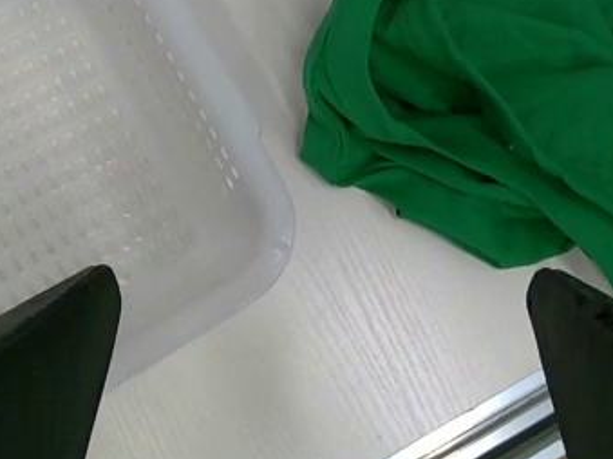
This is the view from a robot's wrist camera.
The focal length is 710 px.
(1) From the camera's viewpoint, is the point at x=371, y=154 closer in than the point at x=80, y=387?
Solution: no
(2) What's the distance from my viewpoint to the crumpled green garment at x=554, y=136? Spell it out.
Solution: thirty-eight centimetres
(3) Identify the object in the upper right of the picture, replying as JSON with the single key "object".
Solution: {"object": "crumpled green cloth"}
(4) How far is the point at x=467, y=387 away from the crumpled green garment at x=554, y=136? Spell it out.
Solution: fifteen centimetres
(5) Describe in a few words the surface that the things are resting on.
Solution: A pale, wood-grained surface.
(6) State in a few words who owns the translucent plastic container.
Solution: Can't tell from the photo.
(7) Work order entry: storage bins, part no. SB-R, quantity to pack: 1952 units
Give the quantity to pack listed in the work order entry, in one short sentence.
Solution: The quantity to pack is 1952 units.
